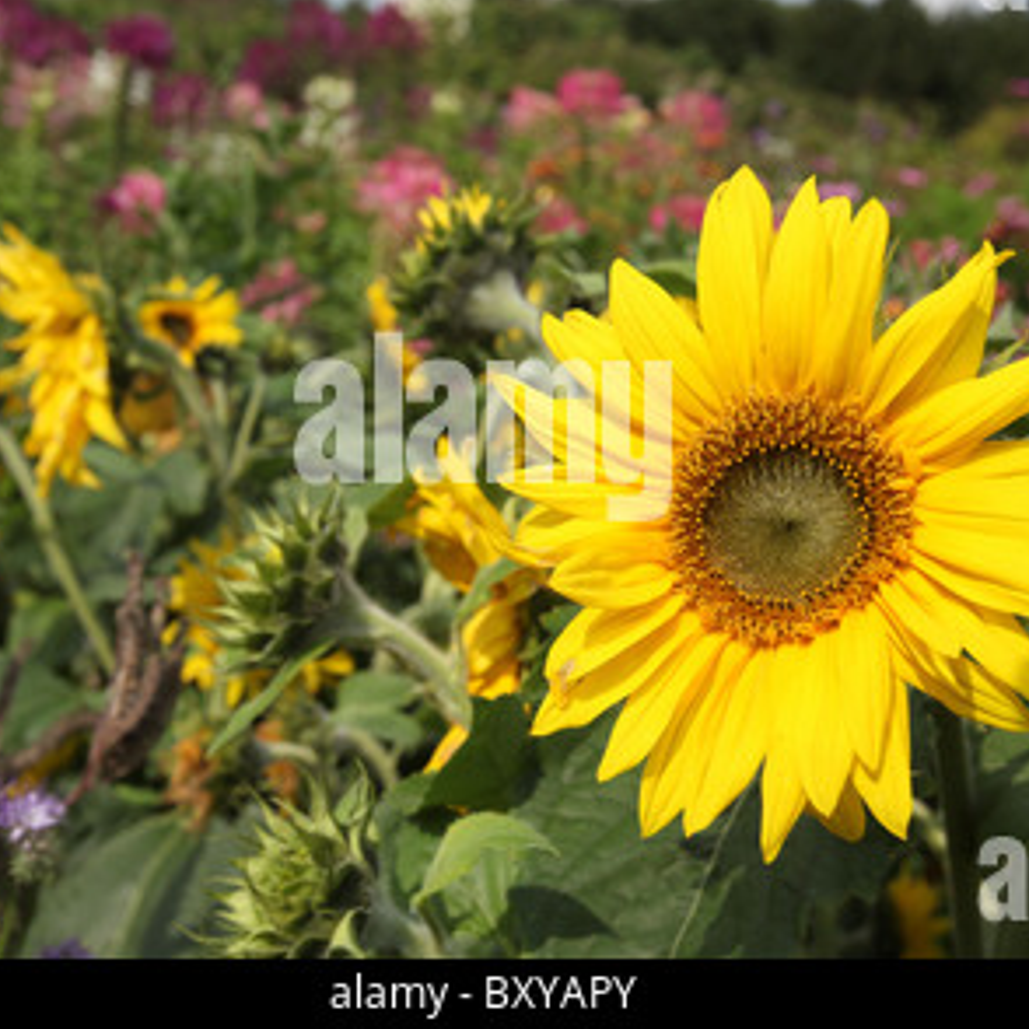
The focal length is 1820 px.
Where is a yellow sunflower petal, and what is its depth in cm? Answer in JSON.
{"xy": [733, 278], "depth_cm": 37.4}
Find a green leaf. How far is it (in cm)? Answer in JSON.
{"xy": [673, 873], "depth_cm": 41.6}
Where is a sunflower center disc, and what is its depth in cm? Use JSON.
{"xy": [789, 519], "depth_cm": 40.0}
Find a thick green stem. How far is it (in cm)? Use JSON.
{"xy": [47, 537], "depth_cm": 68.4}
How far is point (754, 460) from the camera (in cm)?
40.2
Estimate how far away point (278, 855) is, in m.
0.42
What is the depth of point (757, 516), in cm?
40.2
